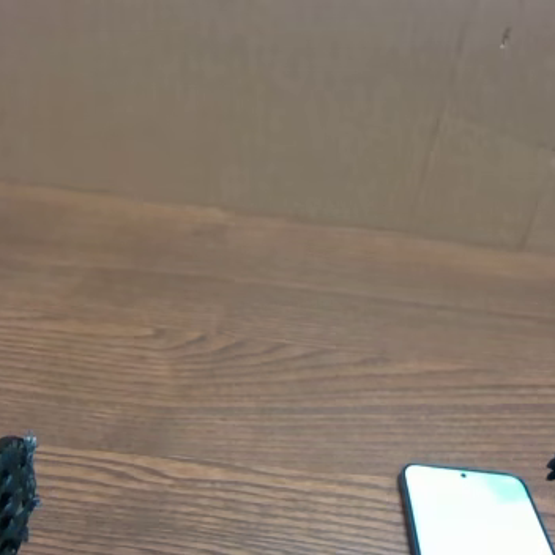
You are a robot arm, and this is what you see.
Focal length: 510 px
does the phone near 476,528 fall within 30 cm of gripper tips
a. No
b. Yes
b
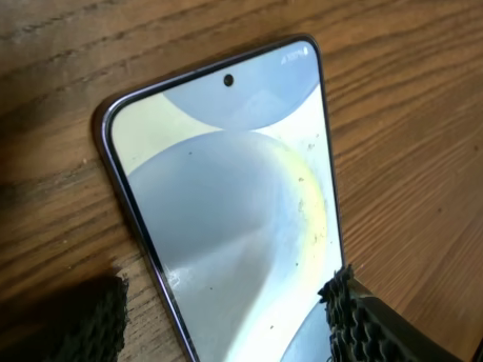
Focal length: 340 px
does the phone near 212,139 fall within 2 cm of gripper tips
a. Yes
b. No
b
